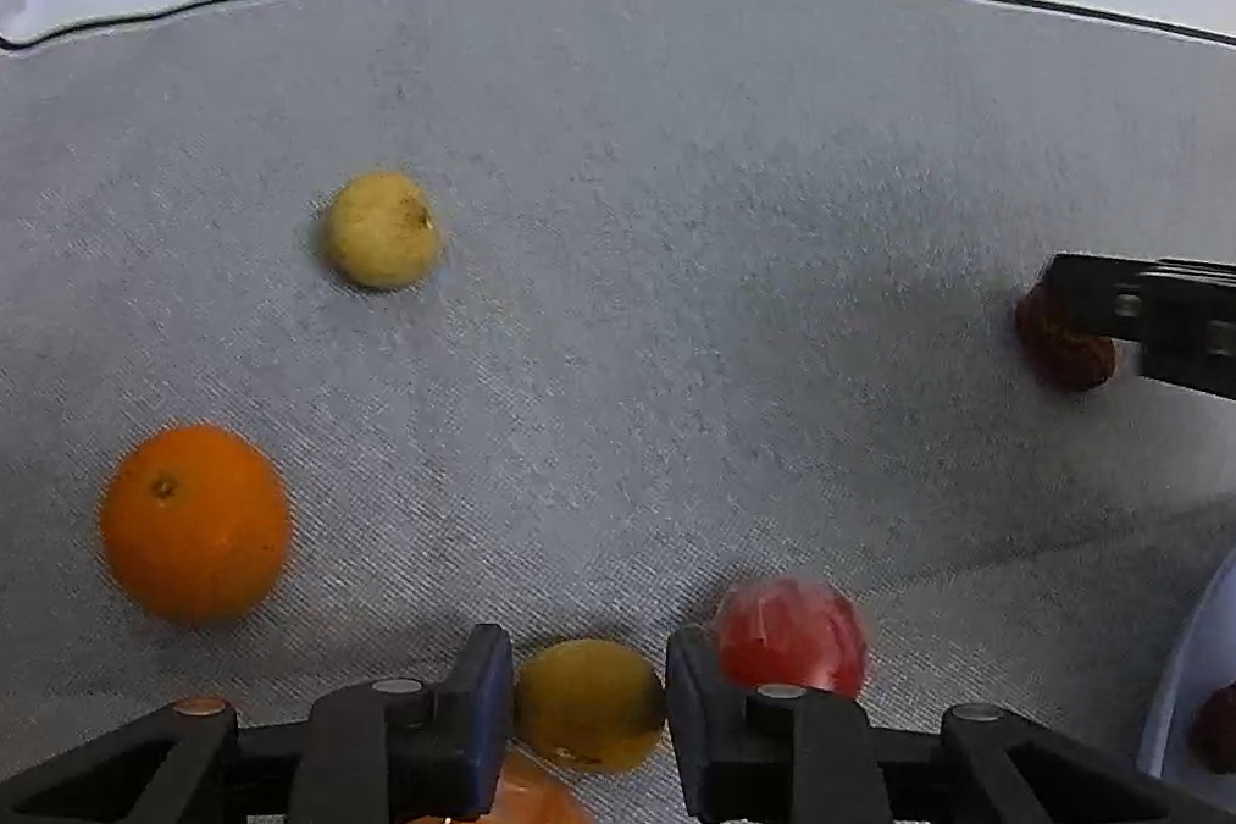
Compared with the pale yellow fruit at <380, 230>, the small yellow-orange fruit at <587, 703> sits to the right in the photo.
For the large orange at <194, 521> to get to the red fruit at <791, 634>, it must be dragged across the image to the right.
The answer for where the red fruit at <791, 634> is vertically in the image relative to the pale yellow fruit at <380, 230> is down.
The vertical direction in the picture that takes the pale yellow fruit at <380, 230> to the large orange at <194, 521> is down.
The pale yellow fruit at <380, 230> is the target; the vertical direction the small yellow-orange fruit at <587, 703> needs to travel in the image is up.
